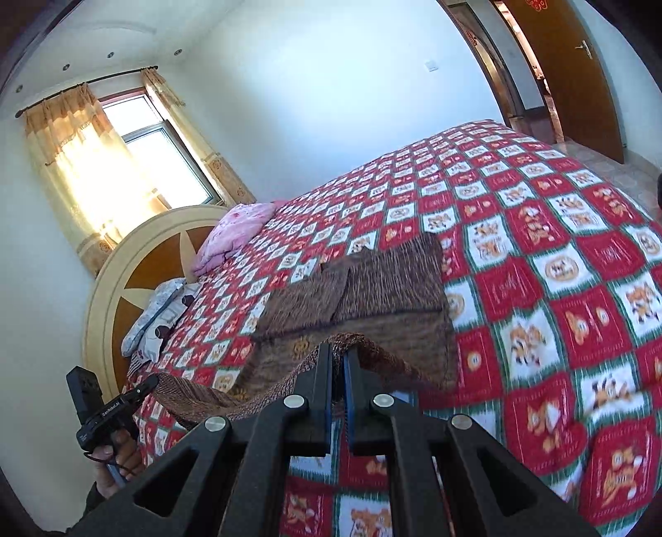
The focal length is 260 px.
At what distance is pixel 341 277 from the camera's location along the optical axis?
502 mm

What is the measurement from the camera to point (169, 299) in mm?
1039

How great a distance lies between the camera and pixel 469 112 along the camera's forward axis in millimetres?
1572

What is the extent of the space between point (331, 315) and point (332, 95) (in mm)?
2162

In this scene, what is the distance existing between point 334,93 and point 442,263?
6.969 feet

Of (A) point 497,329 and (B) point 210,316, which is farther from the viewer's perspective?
(B) point 210,316

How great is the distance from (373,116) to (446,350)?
7.190 ft

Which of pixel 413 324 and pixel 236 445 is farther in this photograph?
pixel 413 324

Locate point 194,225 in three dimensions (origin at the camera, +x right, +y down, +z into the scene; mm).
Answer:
(-986, -417, 1569)

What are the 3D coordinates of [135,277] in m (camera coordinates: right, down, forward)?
(-1.140, -0.040, 1.135)

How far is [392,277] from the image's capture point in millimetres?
420

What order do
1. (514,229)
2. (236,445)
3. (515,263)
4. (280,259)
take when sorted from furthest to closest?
1. (280,259)
2. (514,229)
3. (515,263)
4. (236,445)

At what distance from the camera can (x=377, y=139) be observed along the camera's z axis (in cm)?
195.2

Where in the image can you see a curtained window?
(137,152)

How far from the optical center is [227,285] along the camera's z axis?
97.1 centimetres

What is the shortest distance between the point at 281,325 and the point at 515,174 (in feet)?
2.091

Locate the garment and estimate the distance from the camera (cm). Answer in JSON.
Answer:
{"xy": [393, 289], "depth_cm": 39.8}

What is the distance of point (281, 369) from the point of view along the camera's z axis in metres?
0.401

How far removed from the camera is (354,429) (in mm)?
69
